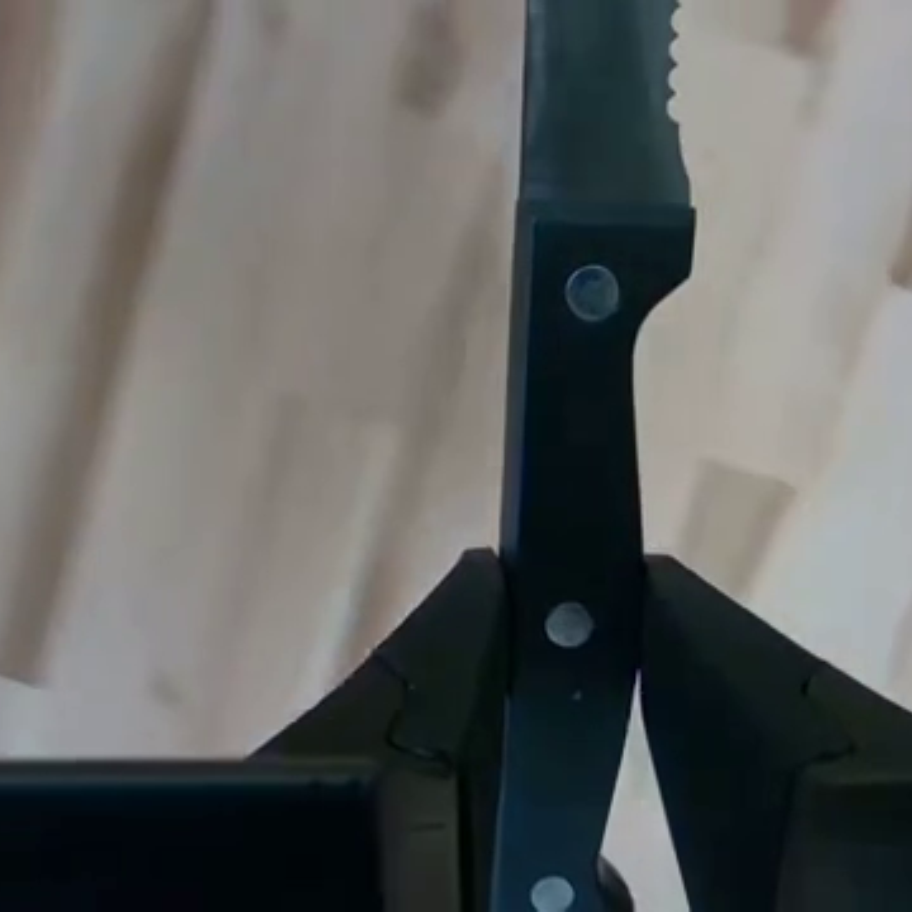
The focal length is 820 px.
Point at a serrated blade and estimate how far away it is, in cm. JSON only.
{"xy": [601, 153], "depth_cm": 8.9}
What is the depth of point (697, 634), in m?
0.080
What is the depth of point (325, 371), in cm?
25.5
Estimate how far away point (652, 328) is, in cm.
25.7
